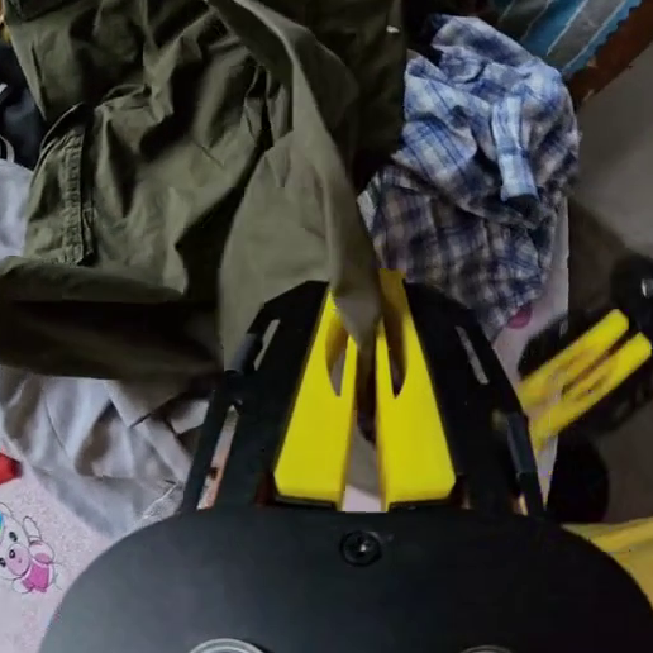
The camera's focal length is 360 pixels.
**Could you tell me how far apart the spot at (x=309, y=571) and the spot at (x=576, y=91) really are in cm? Leave out the unit.**
114.0

**Is it the case that the spot at (x=576, y=91) lies farther from the camera than the spot at (x=616, y=177)?**
no

**Determine whether the spot at (x=309, y=571) is positioned at a distance of less than 10 centimetres from the camera.**
yes

**Please report the distance between the lens and the spot at (x=47, y=446). (Unit: cm) Leave out the unit.**
29.4

**Let me know whether the spot at (x=530, y=224) is farther from the camera than 70 centimetres.**
no

**How far is the spot at (x=47, y=446) away from the spot at (x=616, y=177) in cm? Leave out the unit.**
243.2

**Distance of the spot at (x=477, y=25) relative to the spot at (x=530, y=224) in cm? Leave out the unit.**
29.5

